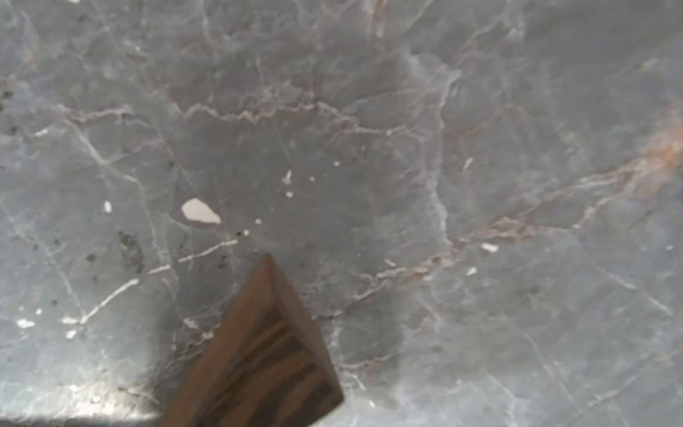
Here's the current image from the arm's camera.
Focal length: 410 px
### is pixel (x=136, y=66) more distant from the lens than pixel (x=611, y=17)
No.

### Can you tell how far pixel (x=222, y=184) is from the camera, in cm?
Around 9.4 centimeters.

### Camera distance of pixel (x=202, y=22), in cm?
Around 8.8 centimeters.

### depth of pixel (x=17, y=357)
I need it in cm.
Around 9.0 centimeters.

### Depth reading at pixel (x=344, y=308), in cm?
Around 10.7 centimeters.

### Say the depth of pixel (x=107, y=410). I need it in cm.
Around 9.7 centimeters.

